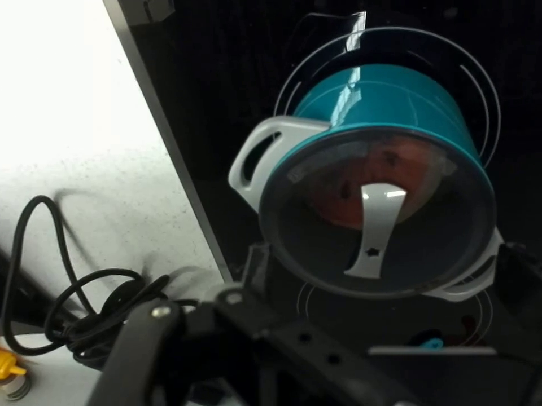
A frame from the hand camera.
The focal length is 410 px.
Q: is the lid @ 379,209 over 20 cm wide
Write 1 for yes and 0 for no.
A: 0
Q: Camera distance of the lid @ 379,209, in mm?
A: Estimated at 183 mm.
